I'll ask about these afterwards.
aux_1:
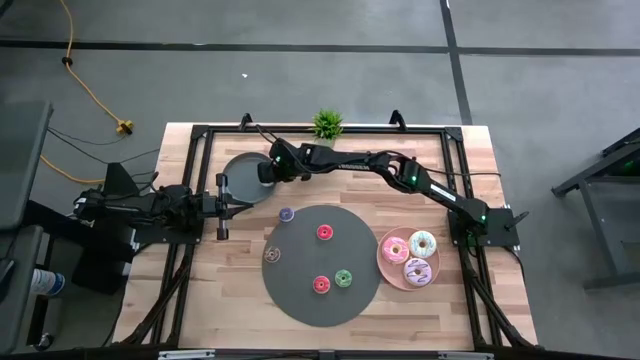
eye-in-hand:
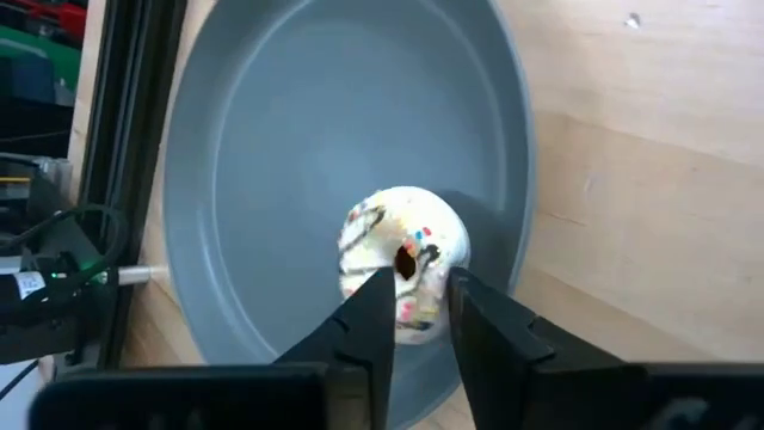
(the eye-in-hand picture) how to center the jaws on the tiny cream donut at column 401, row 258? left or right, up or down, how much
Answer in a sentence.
For the TCP to aim directly at the tiny cream donut at column 401, row 258, the required in-plane correction is 7mm left and 5mm up.

